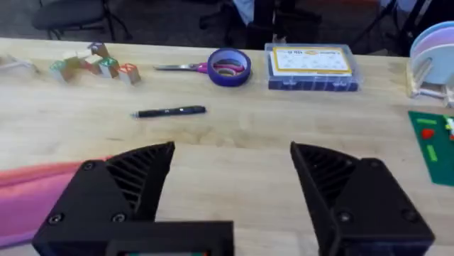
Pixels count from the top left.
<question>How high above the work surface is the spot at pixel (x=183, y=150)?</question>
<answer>approx. 0.0cm</answer>
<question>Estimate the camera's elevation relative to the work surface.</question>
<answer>approx. 36.6cm</answer>
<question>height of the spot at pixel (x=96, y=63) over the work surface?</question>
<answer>approx. 2.6cm</answer>
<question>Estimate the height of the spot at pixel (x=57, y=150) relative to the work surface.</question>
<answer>approx. 0.0cm</answer>
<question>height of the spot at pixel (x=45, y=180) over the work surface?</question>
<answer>approx. 8.6cm</answer>
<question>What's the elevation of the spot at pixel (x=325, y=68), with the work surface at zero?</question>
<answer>approx. 3.8cm</answer>
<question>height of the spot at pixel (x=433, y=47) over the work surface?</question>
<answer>approx. 10.0cm</answer>
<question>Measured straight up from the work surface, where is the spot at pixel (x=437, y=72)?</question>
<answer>approx. 4.7cm</answer>
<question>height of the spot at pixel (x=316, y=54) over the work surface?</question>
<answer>approx. 3.7cm</answer>
